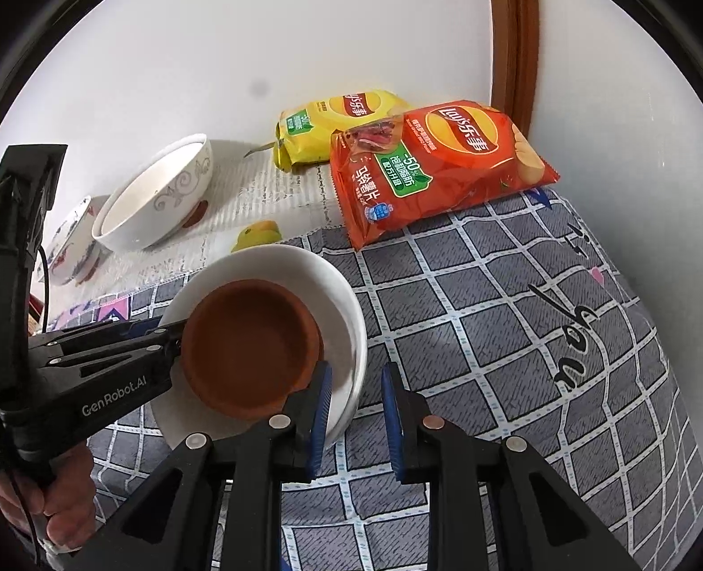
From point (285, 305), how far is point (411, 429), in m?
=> 0.09
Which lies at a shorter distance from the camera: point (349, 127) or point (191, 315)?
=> point (191, 315)
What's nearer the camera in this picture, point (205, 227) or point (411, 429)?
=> point (411, 429)
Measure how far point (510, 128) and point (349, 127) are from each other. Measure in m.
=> 0.16
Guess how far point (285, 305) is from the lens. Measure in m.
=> 0.14
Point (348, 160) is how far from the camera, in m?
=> 0.20
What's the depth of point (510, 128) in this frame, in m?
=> 0.18
